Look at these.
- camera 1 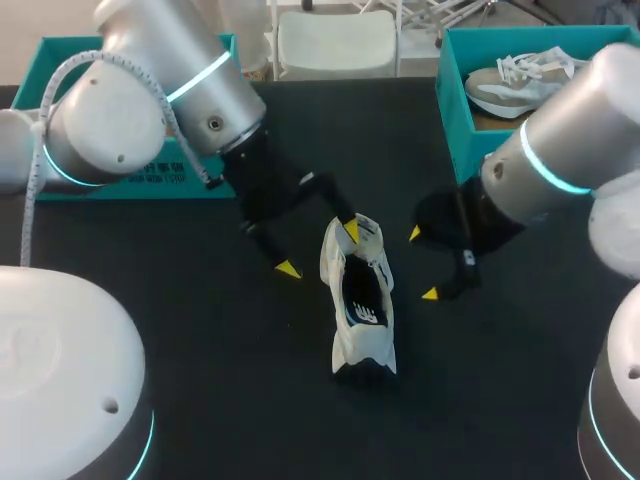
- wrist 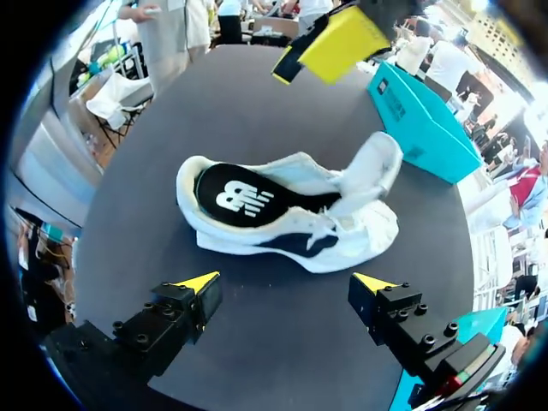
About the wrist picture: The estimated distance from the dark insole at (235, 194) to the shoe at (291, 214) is 6 cm.
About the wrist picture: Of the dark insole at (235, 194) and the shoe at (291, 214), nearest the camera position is the shoe.
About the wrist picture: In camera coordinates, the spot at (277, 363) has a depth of 18 cm.
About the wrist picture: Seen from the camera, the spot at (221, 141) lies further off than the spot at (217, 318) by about 10 cm.
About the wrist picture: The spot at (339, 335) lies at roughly 20 cm from the camera.
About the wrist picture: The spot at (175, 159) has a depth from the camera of 26 cm.
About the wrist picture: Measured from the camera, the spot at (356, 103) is 43 cm away.
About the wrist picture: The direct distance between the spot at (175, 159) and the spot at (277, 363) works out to 36 cm.
